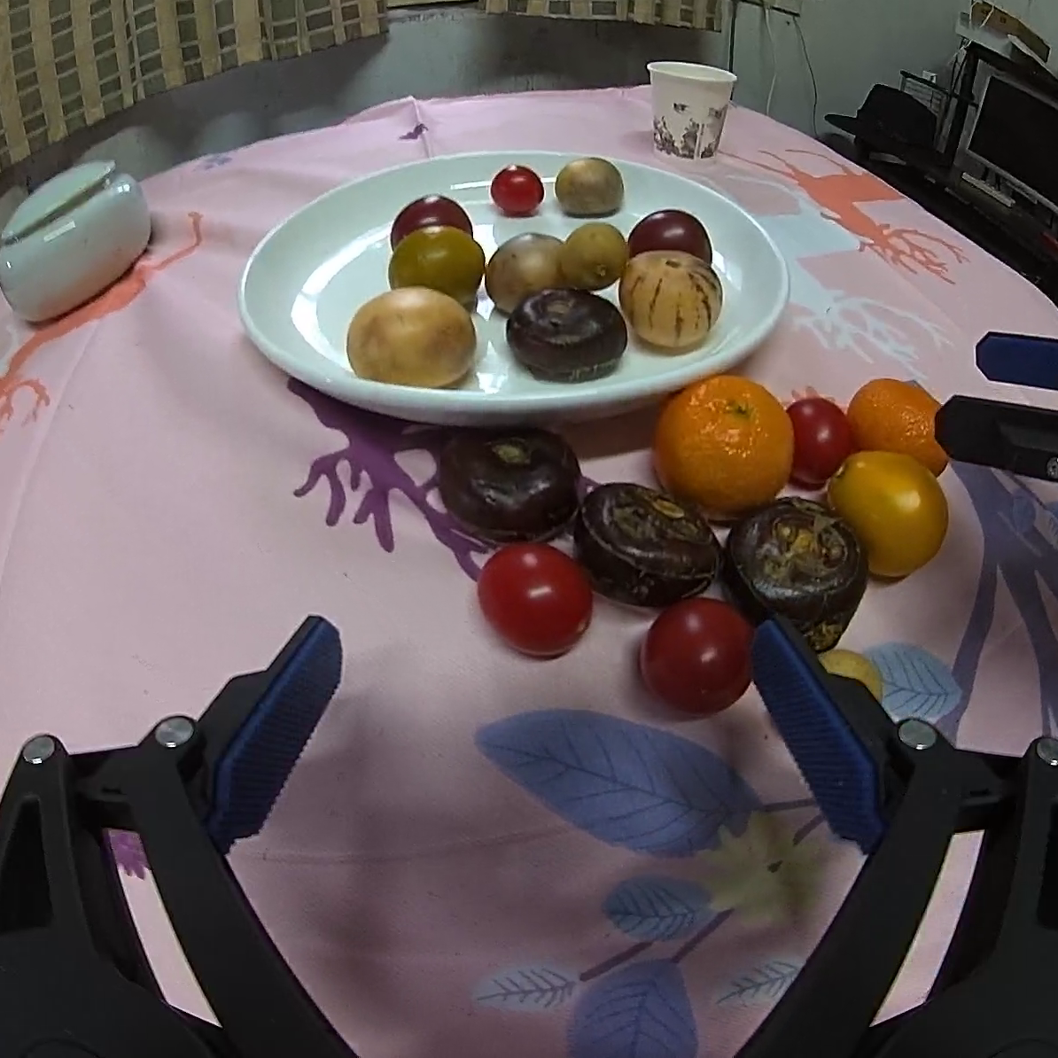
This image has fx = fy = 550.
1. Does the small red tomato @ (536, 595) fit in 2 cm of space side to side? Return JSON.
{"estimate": false}
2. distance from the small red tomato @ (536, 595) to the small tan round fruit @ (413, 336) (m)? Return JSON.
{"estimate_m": 0.095}
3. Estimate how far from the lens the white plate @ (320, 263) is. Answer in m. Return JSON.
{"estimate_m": 0.254}
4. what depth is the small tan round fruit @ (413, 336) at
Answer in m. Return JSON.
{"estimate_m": 0.172}
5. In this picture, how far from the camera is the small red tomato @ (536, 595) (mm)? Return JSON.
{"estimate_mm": 130}
